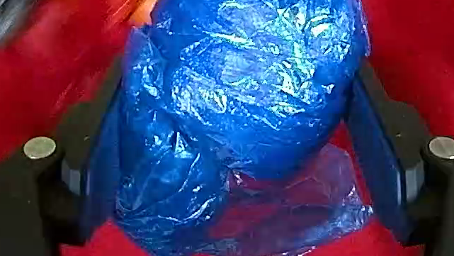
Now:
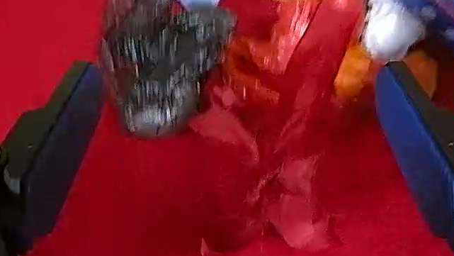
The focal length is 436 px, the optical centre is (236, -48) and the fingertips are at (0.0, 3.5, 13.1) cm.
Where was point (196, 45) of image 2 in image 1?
out of view
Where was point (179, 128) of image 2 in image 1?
[9, 40]
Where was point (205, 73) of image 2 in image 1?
out of view
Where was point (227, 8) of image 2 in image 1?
out of view
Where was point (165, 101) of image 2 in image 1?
out of view
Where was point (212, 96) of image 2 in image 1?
[40, 16]
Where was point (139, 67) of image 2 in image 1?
out of view
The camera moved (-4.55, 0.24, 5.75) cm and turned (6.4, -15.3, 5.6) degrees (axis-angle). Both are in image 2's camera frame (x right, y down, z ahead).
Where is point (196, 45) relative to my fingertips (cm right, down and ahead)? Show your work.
In image 1: out of view, so can't triangulate
Estimated depth ≈ 30.4 cm
Right of the camera ≈ -2.9 cm
Down from the camera ≈ 6.6 cm
Offset = (right, down, depth) - fingertips = (-2.9, 6.6, 30.4) - (0.0, 3.5, 13.1) = (-2.9, 3.1, 17.3) cm
Between the fingers? no
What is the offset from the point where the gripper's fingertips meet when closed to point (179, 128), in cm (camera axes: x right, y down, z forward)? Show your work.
In image 1: (9, 40)
Lens distortion: too large to triangulate
Estimated depth ≈ 27.8 cm
Right of the camera ≈ -3.9 cm
Down from the camera ≈ 11.9 cm
Offset = (right, down, depth) - fingertips = (-3.9, 11.9, 27.8) - (0.0, 3.5, 13.1) = (-3.9, 8.4, 14.7) cm
Between the fingers? no
